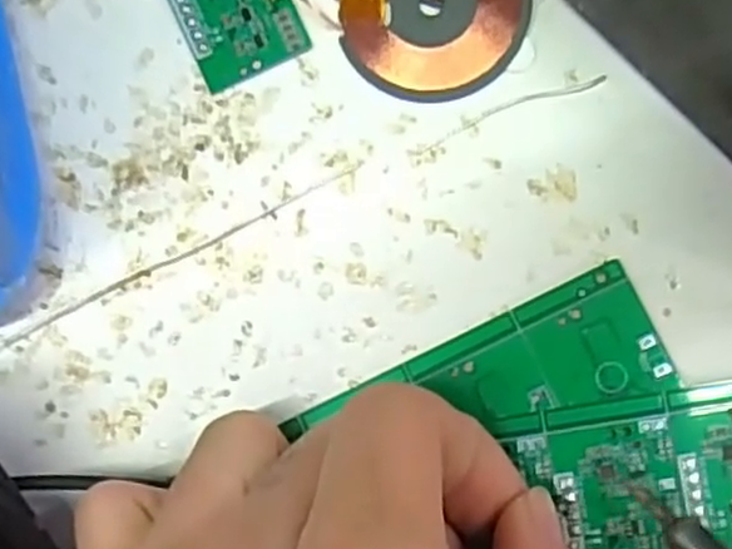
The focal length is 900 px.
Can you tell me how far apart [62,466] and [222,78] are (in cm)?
9.3

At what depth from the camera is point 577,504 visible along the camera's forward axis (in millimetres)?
177

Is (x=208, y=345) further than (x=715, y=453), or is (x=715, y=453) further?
(x=208, y=345)

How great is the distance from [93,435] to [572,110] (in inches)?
4.96

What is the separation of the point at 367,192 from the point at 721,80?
0.080 meters

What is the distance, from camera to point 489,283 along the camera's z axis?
0.627ft

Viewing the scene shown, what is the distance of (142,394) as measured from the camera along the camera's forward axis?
0.645ft

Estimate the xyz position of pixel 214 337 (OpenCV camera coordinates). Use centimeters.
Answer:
(-3.3, 1.4, 19.7)

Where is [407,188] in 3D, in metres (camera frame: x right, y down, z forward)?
(0.009, -0.018, 0.197)

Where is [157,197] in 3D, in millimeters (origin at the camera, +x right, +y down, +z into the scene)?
(-46, -16, 204)

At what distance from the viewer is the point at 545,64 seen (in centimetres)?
19.8

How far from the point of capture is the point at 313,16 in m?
0.205

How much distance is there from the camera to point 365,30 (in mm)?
203

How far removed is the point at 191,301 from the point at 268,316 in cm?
1.8

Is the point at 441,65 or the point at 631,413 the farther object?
the point at 441,65

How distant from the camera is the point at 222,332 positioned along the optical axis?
19.7cm

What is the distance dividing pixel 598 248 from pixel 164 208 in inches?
3.75

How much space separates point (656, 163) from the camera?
0.192 m

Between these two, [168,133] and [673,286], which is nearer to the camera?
[673,286]

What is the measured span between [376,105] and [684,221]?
71 mm

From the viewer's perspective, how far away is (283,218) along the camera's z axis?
7.86 inches
